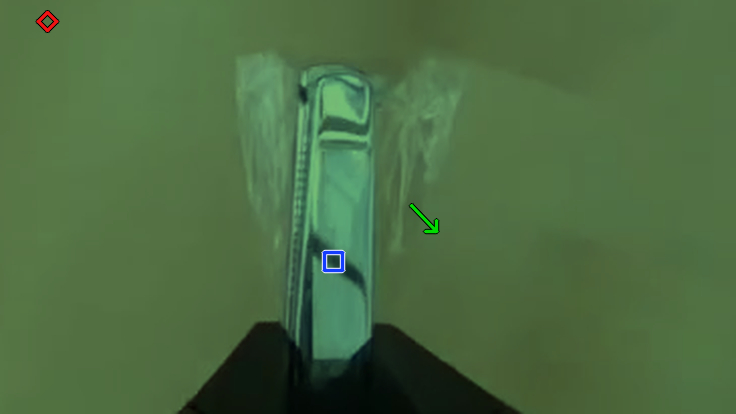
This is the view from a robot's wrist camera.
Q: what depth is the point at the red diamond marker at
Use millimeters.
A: 185
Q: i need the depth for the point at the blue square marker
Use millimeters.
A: 97
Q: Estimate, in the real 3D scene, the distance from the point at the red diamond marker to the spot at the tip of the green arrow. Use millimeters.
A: 129
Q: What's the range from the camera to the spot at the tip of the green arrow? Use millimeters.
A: 168
